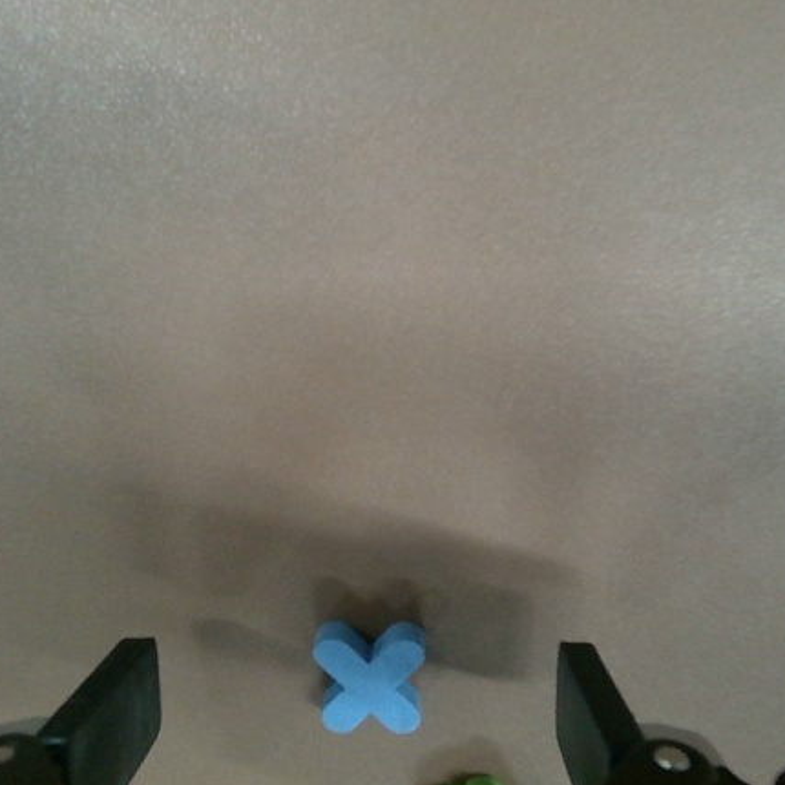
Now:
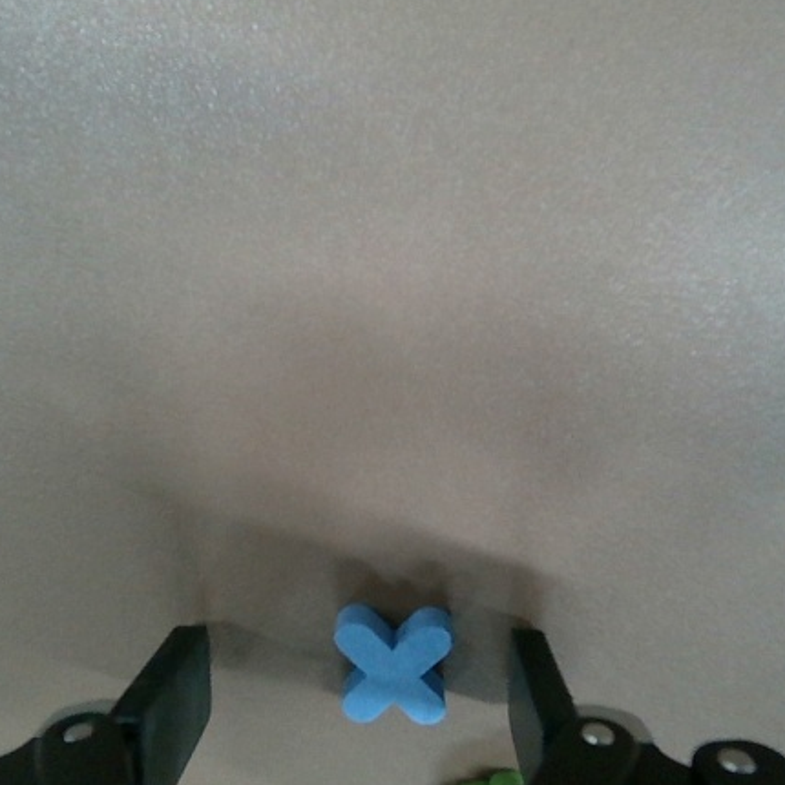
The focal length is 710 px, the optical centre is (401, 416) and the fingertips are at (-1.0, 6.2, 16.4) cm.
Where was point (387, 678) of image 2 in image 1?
[365, 690]
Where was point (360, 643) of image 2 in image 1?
[338, 658]
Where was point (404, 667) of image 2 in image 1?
[380, 679]
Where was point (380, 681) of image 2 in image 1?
[358, 693]
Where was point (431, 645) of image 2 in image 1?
[405, 658]
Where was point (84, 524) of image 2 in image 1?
[71, 525]
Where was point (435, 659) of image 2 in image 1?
[409, 672]
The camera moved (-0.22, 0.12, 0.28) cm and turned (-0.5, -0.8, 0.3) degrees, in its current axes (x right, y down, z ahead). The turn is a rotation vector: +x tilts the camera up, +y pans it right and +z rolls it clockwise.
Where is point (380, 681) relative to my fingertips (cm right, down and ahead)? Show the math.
Match in image 1: (358, 693)
Lens distortion: small, but there's too little parallax to triangulate reliably
Depth by eye: about 14.7 cm
Right of the camera = (x - centre x) * depth / focal length = (380 - 401) * 14.7 / 710 = -0.4 cm
Down from the camera = (y - centre y) * depth / focal length = (681 - 416) * 14.7 / 710 = 5.5 cm
Offset = (right, down, depth) - fingertips = (-0.4, 5.5, 14.7) - (-1.0, 6.2, 16.4) = (0.6, -0.7, -1.7) cm
Would the fingertips close on that exact spot? yes
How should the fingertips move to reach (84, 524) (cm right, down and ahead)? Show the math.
Match in image 1: (71, 525)
Lens distortion: small
Corrected for the turn = (71, 525) rotated by (0.5, 0.8, -0.3) degrees = (84, 520)
Parallax in y = 520 - 524 = -4 px, too small to triangulate
Depth by eye: about 14.9 cm
Right of the camera = (x - centre x) * depth / focal length = (84 - 401) * 14.9 / 710 = -6.7 cm
Down from the camera = (y - centre y) * depth / focal length = (524 - 416) * 14.9 / 710 = 2.3 cm
Offset = (right, down, depth) - fingertips = (-6.7, 2.3, 14.9) - (-1.0, 6.2, 16.4) = (-5.7, -3.9, -1.5) cm
Would the fingertips close on that exact spot? no
